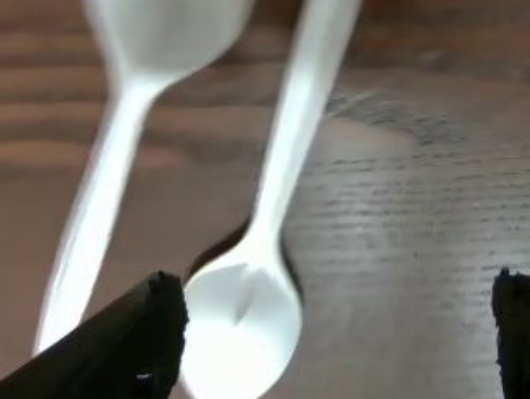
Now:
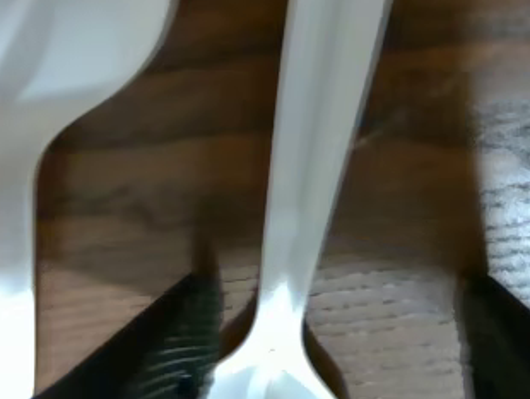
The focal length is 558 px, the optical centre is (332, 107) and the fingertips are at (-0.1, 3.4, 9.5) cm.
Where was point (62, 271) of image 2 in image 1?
[138, 181]
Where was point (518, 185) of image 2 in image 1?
[413, 156]
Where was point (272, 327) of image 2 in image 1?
[259, 236]
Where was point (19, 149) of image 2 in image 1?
[138, 97]
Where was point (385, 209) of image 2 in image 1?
[333, 162]
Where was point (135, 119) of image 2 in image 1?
[196, 91]
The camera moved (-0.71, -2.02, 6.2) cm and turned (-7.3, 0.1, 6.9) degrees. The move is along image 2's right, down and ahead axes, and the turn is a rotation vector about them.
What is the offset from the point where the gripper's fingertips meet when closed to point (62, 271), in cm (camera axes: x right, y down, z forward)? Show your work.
Match in image 1: (138, 181)
Lens distortion: small
With the camera's turn undone = (138, 181) rotated by (7.3, -0.1, -6.9) degrees = (145, 132)
Parallax in y = 132 - 271 = -139 px
Pixels from centre = 132 - 107 = 25 px
Depth = (focal length × move down - pixels from centre × move ahead) / parallax = (558 × (-2.02) - 25 × 6.2) / (-139) = (-1127.16 - 155) / (-139) = -1282.16 / (-139) = 9.2 cm
Right of the camera = (x - centre x) × depth / focal length = (62 - 332) × 9.2 / 558 = -4.5 cm
Down from the camera = (y - centre y) × depth / focal length = (271 - 107) × 9.2 / 558 = 2.7 cm
Offset = (right, down, depth) - fingertips = (-4.5, 2.7, 9.2) - (-0.1, 3.4, 9.5) = (-4.4, -0.7, -0.3) cm
If I closed now, would that point be between the fingertips? maybe
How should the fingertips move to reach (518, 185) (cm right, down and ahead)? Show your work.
Match in image 1: (413, 156)
Lens distortion: small
With the camera's turn undone = (413, 156) rotated by (7.3, -0.1, -6.9) degrees = (413, 75)
Parallax in y = 75 - 185 = -110 px
Pixels from centre = 75 - 107 = -32 px
Depth = (focal length × move down - pixels from centre × move ahead) / parallax = (558 × (-2.02) - (-32) × 6.2) / (-110) = (-1127.16 - (-198.4)) / (-110) = -928.76 / (-110) = 8.4 cm
Right of the camera = (x - centre x) × depth / focal length = (518 - 332) × 8.4 / 558 = 2.8 cm
Down from the camera = (y - centre y) × depth / focal length = (185 - 107) × 8.4 / 558 = 1.2 cm
Offset = (right, down, depth) - fingertips = (2.8, 1.2, 8.4) - (-0.1, 3.4, 9.5) = (2.9, -2.2, -1.1) cm
If I closed now, would that point be between the fingertips? no
